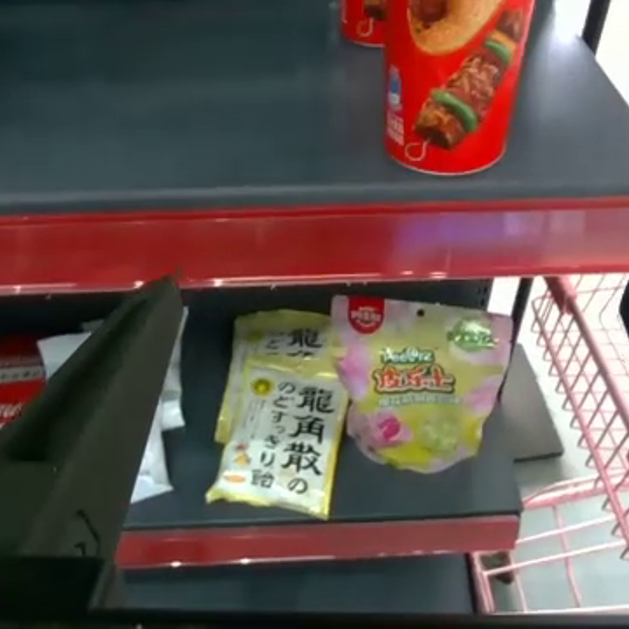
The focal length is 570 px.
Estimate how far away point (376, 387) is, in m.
0.570
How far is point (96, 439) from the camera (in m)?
0.085
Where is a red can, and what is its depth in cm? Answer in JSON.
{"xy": [455, 41], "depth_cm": 24.4}
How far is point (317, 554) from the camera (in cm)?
61.6
